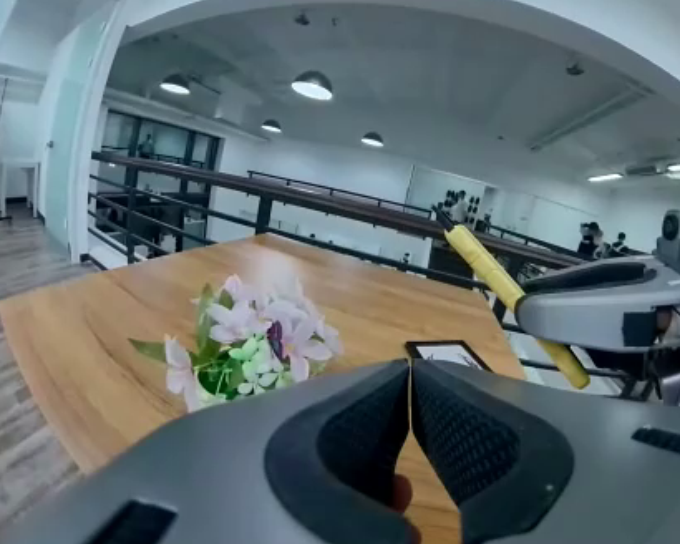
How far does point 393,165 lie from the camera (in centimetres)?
546.4

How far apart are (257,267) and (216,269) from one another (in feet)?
0.413

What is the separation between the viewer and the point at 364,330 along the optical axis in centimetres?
57.4

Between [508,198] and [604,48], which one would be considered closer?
[604,48]

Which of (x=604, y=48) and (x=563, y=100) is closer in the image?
(x=604, y=48)

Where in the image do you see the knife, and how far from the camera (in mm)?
[496, 281], 137 mm

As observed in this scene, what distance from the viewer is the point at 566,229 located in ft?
14.165

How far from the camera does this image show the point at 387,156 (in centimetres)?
544.6

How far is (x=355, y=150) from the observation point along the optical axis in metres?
5.650

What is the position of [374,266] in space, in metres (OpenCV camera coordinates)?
(0.142, -0.024, 1.054)

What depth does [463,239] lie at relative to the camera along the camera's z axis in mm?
144

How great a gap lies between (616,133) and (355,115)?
544.3 cm

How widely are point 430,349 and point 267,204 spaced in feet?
3.675

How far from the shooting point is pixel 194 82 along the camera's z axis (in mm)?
4037

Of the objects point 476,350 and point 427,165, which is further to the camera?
point 427,165

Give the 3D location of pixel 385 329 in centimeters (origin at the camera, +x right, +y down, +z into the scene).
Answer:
(10.6, 13.9, 59.2)

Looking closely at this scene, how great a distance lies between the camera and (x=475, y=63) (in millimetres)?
2447

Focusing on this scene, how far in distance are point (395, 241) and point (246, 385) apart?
5719mm
